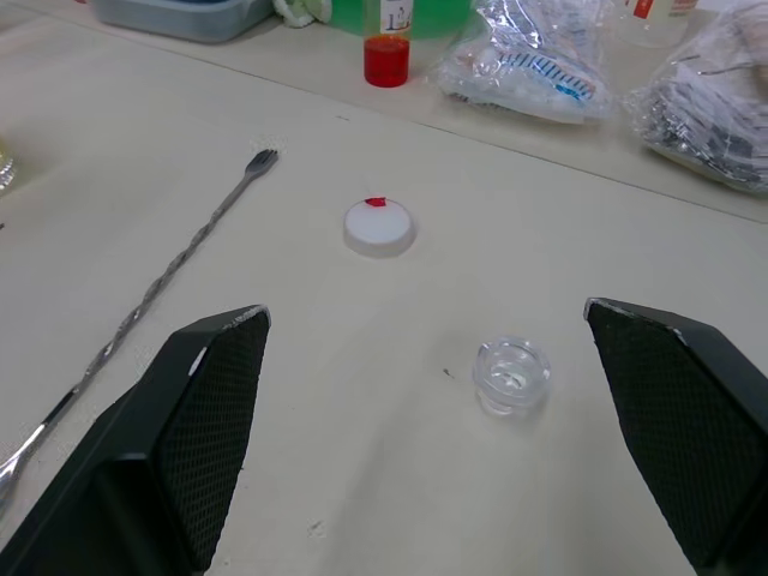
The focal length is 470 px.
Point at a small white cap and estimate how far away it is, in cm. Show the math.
Location: (379, 228)
Endpoints: (345, 228), (414, 228)
Size in the image = 414 - 345 = 69 px
True size ≈ 3.8 cm
Distance = focal length · true size / size in the image = 470 · 3.8 / 69 = 25.9 cm
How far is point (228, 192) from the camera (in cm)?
27.7
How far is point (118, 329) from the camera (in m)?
0.21
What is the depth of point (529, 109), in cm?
32.5
